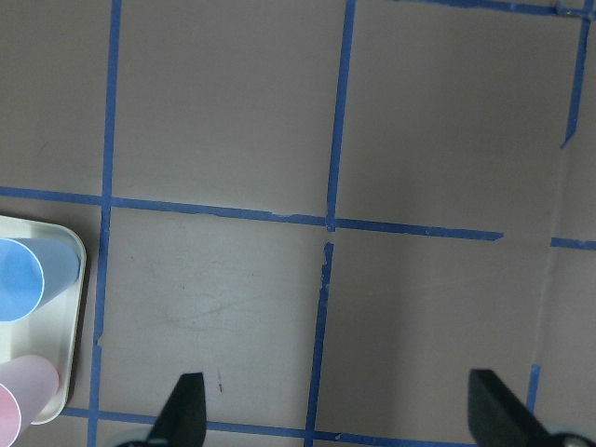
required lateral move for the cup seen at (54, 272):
Left
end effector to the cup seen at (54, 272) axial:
10 inches
